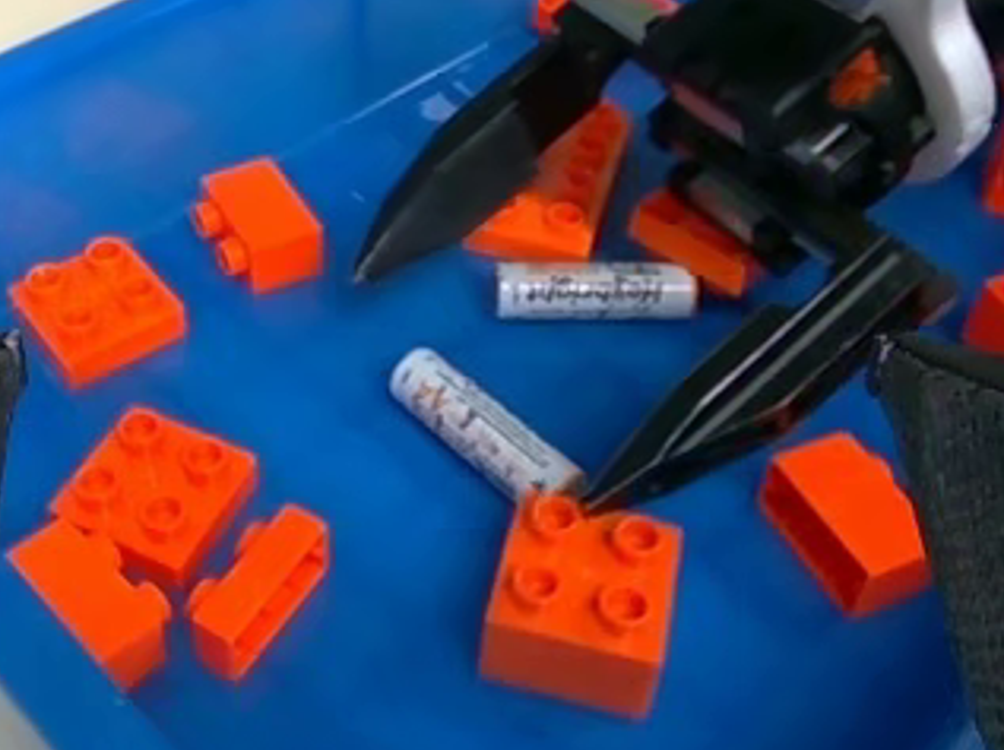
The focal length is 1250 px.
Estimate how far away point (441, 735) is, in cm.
22.1
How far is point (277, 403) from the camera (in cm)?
27.6
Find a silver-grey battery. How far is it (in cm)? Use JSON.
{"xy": [432, 387], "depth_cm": 26.4}
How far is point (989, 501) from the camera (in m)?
0.085
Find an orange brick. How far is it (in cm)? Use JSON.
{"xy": [578, 625], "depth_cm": 21.7}
